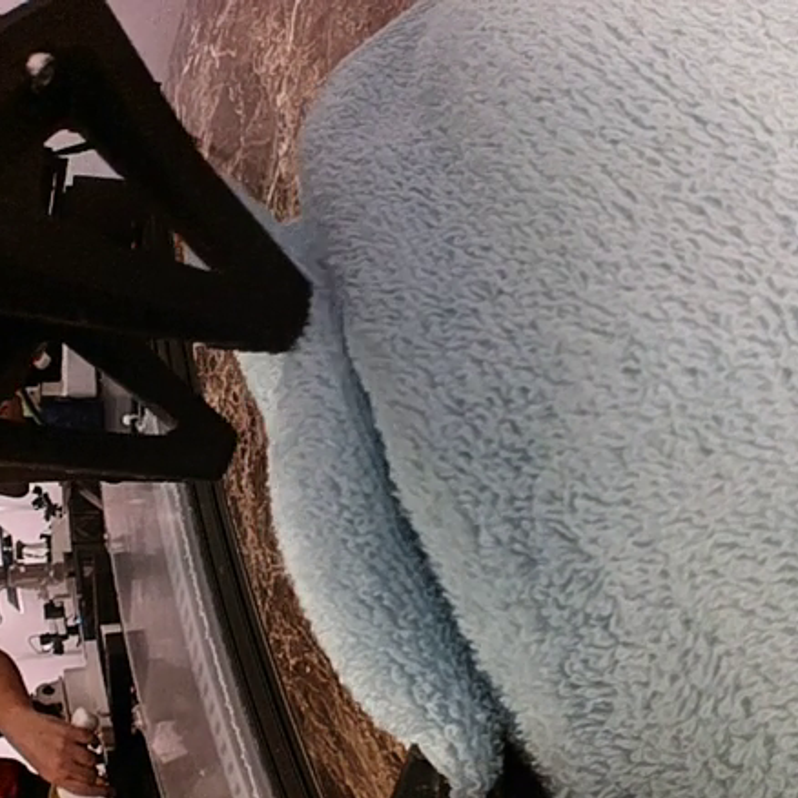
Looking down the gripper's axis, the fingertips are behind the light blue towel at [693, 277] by 9mm.
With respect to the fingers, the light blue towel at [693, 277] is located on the right.
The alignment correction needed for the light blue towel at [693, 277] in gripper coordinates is 27mm right and 75mm up.
